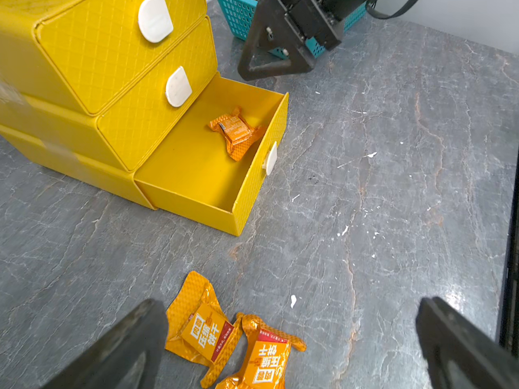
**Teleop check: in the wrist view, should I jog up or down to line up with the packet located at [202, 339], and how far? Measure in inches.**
down 6.5 inches

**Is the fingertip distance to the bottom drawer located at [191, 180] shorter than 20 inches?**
yes

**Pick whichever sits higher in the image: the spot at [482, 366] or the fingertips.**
the fingertips

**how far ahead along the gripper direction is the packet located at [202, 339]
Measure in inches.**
around 3.5 inches

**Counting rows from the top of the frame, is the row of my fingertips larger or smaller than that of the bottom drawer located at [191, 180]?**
larger

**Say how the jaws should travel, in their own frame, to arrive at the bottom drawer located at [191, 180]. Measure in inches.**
left 5.2 inches, down 4.1 inches and forward 9.8 inches

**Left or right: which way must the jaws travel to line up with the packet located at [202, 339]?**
left

